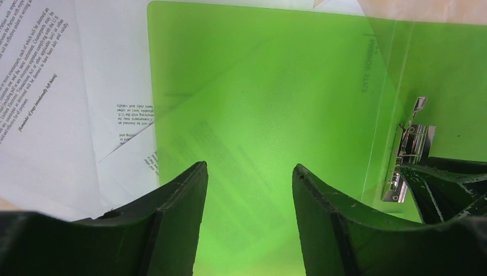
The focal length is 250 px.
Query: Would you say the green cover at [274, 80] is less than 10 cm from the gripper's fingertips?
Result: No.
